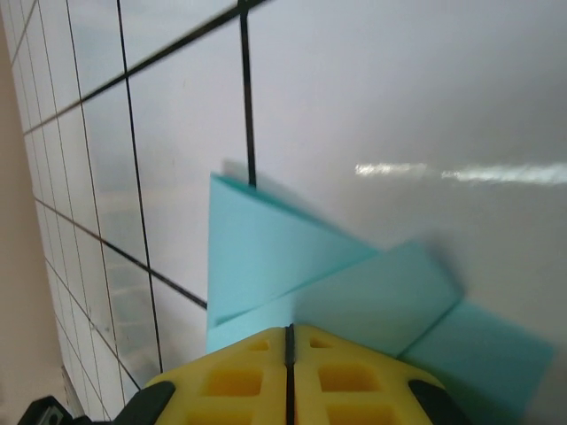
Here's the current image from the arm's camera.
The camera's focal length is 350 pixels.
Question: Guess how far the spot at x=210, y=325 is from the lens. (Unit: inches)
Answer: 5.4 inches.

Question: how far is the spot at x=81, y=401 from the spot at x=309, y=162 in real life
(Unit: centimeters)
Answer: 59.4 centimeters.

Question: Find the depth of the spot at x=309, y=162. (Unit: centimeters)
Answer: 8.6 centimeters.

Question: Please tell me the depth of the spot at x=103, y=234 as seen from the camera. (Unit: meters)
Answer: 0.253 meters.

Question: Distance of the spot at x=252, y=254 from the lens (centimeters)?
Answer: 10.8 centimeters.

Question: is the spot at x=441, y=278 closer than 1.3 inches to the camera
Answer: No.

